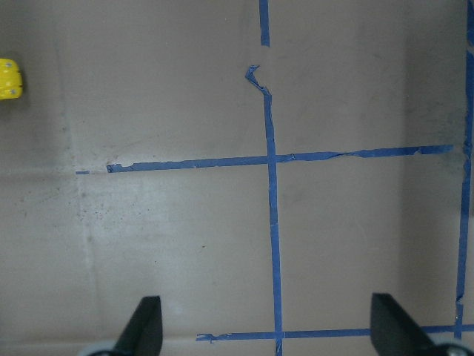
Looking down the gripper's axis, the fingertips are behind the car located at column 10, row 76 by 26.3 cm.
With respect to the fingers, the car located at column 10, row 76 is located on the left.
In the end effector frame, the vertical misalignment between the approach axis and the car located at column 10, row 76 is 15.7 cm up.
